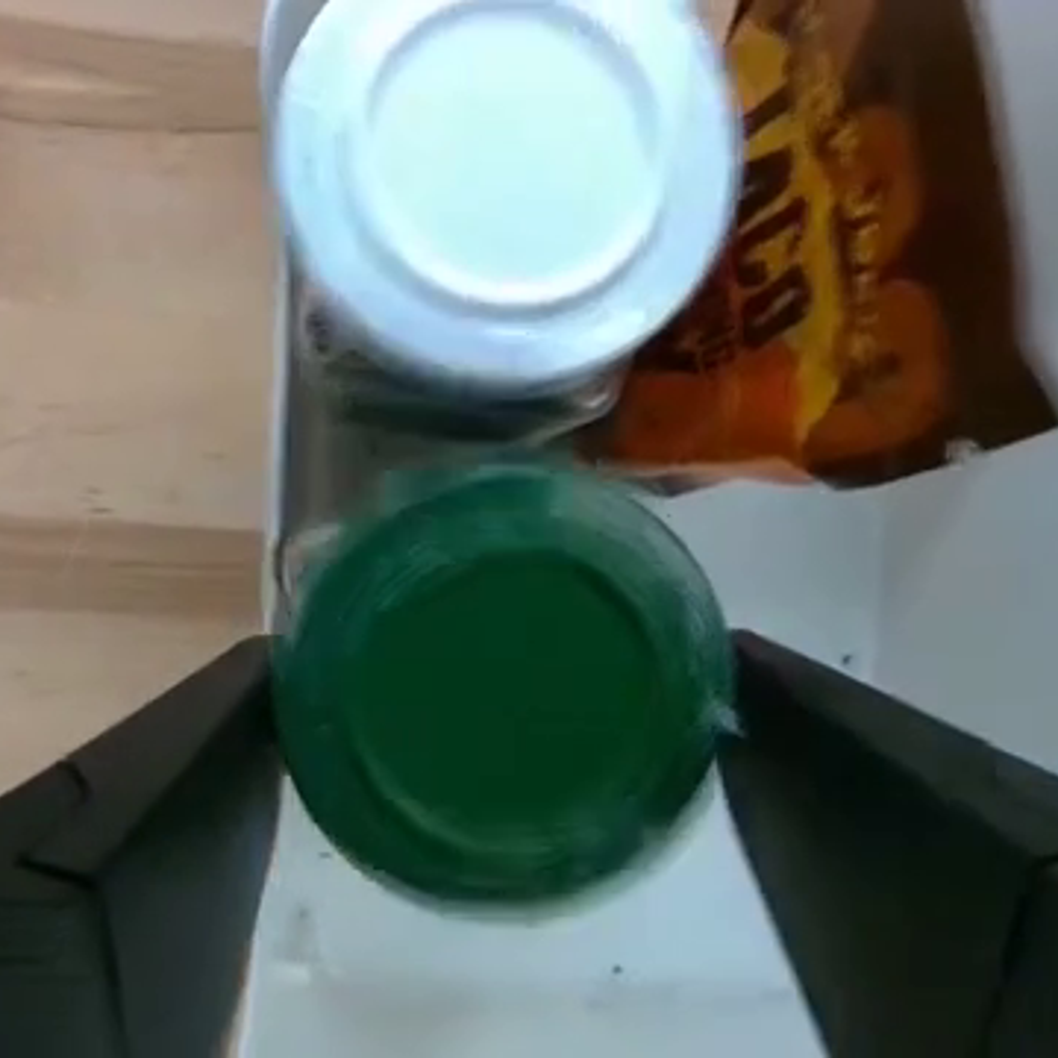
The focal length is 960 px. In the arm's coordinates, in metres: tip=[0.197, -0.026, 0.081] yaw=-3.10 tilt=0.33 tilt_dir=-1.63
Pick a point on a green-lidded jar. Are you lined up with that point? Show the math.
Green-lidded jar: at (501, 683)
Going straight down, the gripper lands at: (522, 687)
Gap right in the picture ≈ -0.005 m
Gap up in the picture ≈ 0.004 m
Picture right, in the arm's axes = (cos(yaw), sin(yaw)) = (cos(-3.10), sin(-3.10)) = (-0.999, -0.042)
Picture up, in the arm's axes = (-sin(yaw), cos(yaw)) = (0.042, -0.999)
Move = gap right × picture right + gap up × picture up = -0.005 × (-0.999, -0.042) + 0.004 × (0.042, -0.999) = (0.005, -0.004) m
Target = tip + move = (0.197, -0.026) + (0.005, -0.004) = (0.202, -0.030) m
Length of the move = √(0.005² + (-0.004)²) = 0.006 m
Lined up (within 0.02 m)? 0.006 < 0.02, so yes
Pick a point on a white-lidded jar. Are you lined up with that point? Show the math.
White-lidded jar: at (501, 163)
Going straight down, the gripper lands at: (522, 687)
Gap right in the picture ≈ -0.005 m
Gap up in the picture ≈ 0.053 m
Picture right, in the arm's axes = (cos(yaw), sin(yaw)) = (cos(-3.10), sin(-3.10)) = (-0.999, -0.042)
Picture up, in the arm's axes = (-sin(yaw), cos(yaw)) = (0.042, -0.999)
Move = gap right × picture right + gap up × picture up = -0.005 × (-0.999, -0.042) + 0.053 × (0.042, -0.999) = (0.007, -0.053) m
Target = tip + move = (0.197, -0.026) + (0.007, -0.053) = (0.204, -0.079) m
Length of the move = √(0.007² + (-0.053)²) = 0.053 m
Lined up (within 0.02 m)? 0.053 ≥ 0.02, so no
